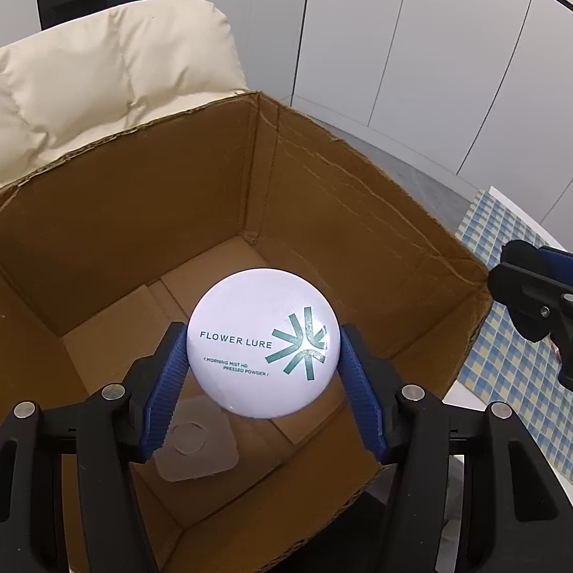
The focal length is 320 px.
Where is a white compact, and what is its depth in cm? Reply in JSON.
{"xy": [263, 350], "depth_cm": 10.8}
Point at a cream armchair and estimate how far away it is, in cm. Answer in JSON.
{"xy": [71, 91], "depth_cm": 32.6}
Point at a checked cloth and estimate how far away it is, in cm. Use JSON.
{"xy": [517, 366], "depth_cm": 30.3}
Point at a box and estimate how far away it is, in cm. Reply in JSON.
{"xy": [108, 262], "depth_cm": 30.3}
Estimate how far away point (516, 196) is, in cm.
103.3
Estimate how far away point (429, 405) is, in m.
0.068
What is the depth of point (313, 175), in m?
0.292
